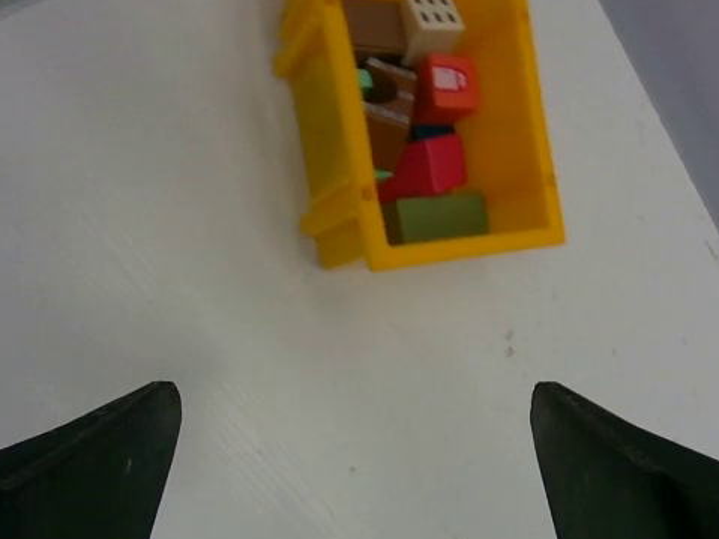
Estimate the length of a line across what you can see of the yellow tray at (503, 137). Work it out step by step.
Physical span ≈ 13.0 cm
Opposite edges: (299, 122), (538, 84)
Span in pixels = √((538 - 299)² + (122 - 84)²) = 242 px
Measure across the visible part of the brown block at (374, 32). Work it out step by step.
Physical span ≈ 3.0 cm
Opposite edges: (372, 1), (377, 56)
Span in pixels = √((377 - 372)² + (56 - 1)²) = 55 px
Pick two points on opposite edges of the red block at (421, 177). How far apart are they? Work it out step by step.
Physical span ≈ 2.9 cm
Opposite edges: (414, 143), (426, 196)
Span in pixels = √((426 - 414)² + (196 - 143)²) = 54 px
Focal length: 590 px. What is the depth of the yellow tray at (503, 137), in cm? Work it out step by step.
Distance from the camera = focal length · physical span / span in pixels = 590 · 13.0 / 242 = 31.7 cm
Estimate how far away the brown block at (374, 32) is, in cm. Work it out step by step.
Distance from the camera = focal length · physical span / span in pixels = 590 · 3.0 / 55 = 32.2 cm
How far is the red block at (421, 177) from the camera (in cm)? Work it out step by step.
Distance from the camera = focal length · physical span / span in pixels = 590 · 2.9 / 54 = 31.7 cm
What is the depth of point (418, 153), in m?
0.319
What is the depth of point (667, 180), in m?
0.475
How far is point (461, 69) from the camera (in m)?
0.321
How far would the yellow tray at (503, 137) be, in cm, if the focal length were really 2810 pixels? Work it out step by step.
Distance from the camera = focal length · physical span / span in pixels = 2810 · 13.0 / 242 = 151.0 cm
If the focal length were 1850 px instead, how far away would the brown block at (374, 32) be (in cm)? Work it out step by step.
Distance from the camera = focal length · physical span / span in pixels = 1850 · 3.0 / 55 = 100.9 cm
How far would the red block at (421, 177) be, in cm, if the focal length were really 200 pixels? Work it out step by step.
Distance from the camera = focal length · physical span / span in pixels = 200 · 2.9 / 54 = 10.7 cm
